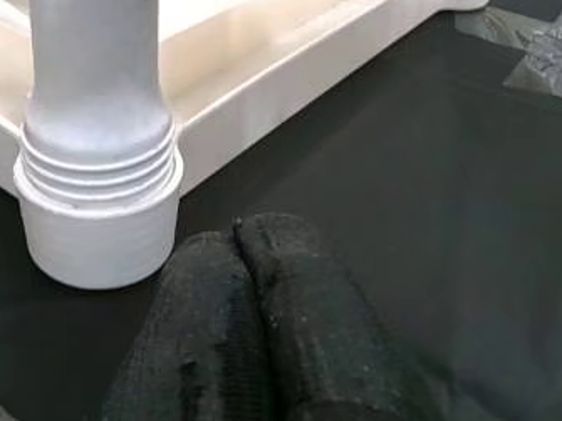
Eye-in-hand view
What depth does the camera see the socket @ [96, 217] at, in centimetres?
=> It's about 21.2cm away.
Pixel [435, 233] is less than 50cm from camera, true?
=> Yes
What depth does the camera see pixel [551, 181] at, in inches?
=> Roughly 13.3in.
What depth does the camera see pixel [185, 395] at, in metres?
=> 0.063m or so.
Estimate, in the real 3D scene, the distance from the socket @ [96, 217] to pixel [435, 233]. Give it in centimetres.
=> About 14.9cm.
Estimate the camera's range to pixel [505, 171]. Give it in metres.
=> The depth is 0.339m.
